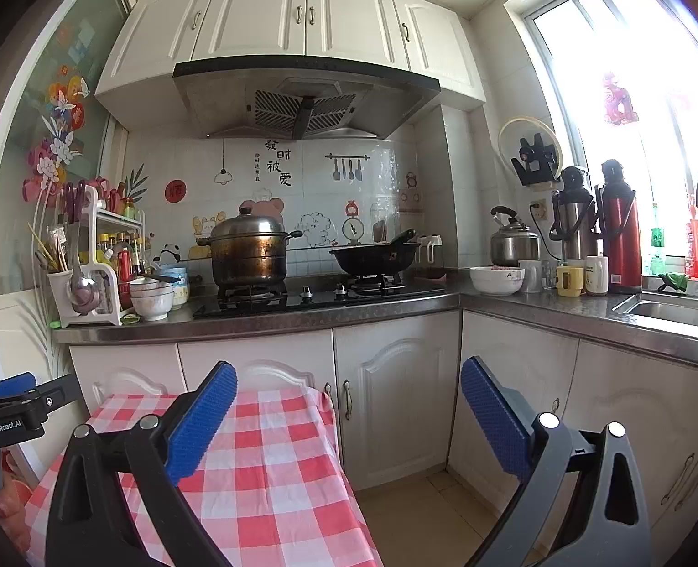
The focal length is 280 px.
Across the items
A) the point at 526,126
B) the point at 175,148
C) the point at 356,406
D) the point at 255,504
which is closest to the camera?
the point at 255,504

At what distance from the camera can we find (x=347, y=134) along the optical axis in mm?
1169

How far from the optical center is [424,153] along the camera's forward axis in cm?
123.1

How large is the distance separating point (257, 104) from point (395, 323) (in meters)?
0.91

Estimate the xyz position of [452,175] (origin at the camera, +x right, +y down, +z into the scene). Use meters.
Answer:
(0.442, -0.462, 1.076)

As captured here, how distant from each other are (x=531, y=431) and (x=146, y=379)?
809mm

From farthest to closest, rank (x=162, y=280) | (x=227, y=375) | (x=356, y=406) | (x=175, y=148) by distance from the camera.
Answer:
(x=175, y=148)
(x=356, y=406)
(x=162, y=280)
(x=227, y=375)

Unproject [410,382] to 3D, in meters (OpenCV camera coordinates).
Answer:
(0.185, 0.298, 0.793)

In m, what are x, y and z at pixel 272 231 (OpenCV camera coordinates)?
(-0.231, -0.159, 0.816)

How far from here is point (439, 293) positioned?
2.562 feet

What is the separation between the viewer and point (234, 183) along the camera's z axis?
3.501ft

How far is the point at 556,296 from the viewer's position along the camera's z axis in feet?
1.95

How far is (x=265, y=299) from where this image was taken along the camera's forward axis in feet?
2.69

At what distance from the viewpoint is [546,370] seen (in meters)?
0.50

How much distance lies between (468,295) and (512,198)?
24.87 inches

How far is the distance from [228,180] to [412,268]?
0.89 m

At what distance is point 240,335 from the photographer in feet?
2.09

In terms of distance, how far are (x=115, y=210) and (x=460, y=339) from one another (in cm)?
116.9

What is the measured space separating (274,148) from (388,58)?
2.040 ft

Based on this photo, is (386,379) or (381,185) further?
(381,185)

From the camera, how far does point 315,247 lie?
3.926ft

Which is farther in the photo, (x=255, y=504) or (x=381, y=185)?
(x=381, y=185)

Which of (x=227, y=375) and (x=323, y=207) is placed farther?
(x=323, y=207)
